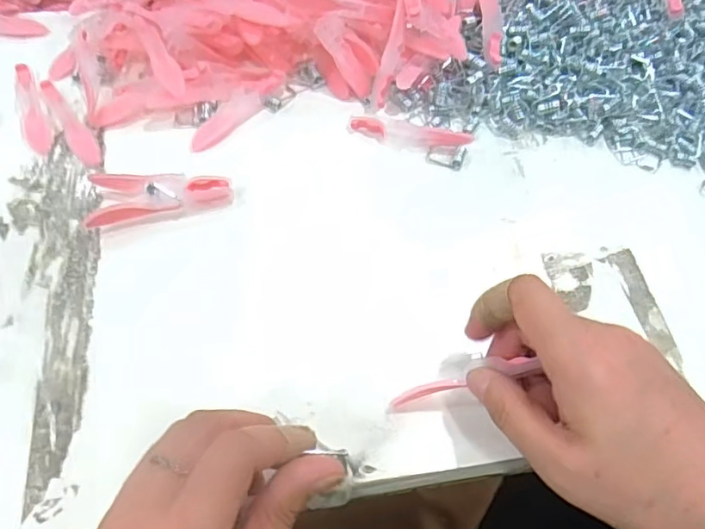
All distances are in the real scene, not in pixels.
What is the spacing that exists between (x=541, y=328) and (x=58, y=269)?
9.87 inches

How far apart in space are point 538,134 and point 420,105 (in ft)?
0.265

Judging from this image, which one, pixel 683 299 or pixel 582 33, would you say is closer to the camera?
pixel 683 299

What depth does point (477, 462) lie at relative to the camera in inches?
10.09

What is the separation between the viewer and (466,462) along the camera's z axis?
257mm

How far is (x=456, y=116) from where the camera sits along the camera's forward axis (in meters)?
0.370

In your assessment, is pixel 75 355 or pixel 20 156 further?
pixel 20 156

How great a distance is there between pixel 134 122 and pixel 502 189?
0.777 ft

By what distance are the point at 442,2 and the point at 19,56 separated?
293 mm

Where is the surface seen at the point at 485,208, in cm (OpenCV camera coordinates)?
(8.1, -3.4, 33.6)

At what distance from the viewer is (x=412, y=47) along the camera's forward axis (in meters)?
0.382

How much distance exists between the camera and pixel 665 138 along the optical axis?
357 millimetres

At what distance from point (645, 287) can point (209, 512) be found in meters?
0.252

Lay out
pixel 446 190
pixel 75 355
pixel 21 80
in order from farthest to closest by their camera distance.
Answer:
pixel 21 80, pixel 446 190, pixel 75 355

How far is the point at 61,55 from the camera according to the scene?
0.396 meters

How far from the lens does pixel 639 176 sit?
0.349 metres

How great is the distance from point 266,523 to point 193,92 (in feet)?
0.868

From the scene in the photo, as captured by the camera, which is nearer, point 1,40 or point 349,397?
point 349,397

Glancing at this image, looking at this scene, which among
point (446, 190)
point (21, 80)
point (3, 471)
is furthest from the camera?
point (21, 80)

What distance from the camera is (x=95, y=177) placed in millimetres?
345

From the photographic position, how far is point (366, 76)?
14.81 inches

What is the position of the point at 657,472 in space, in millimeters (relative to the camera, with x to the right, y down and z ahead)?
(107, 73, 190)

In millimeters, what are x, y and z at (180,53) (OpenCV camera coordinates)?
(-111, -136, 373)
